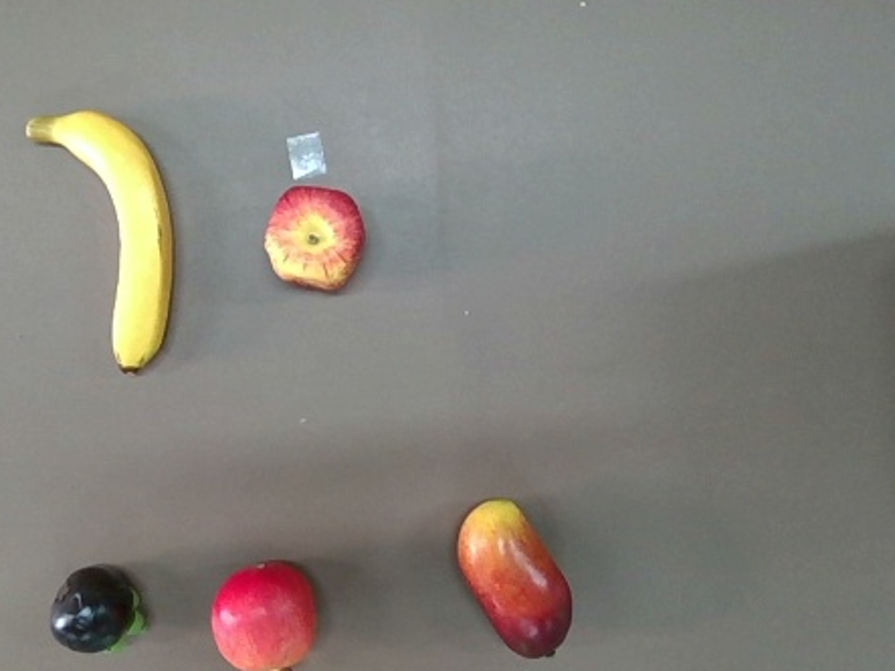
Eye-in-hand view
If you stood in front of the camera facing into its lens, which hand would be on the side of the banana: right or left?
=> right
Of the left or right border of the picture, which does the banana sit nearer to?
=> left
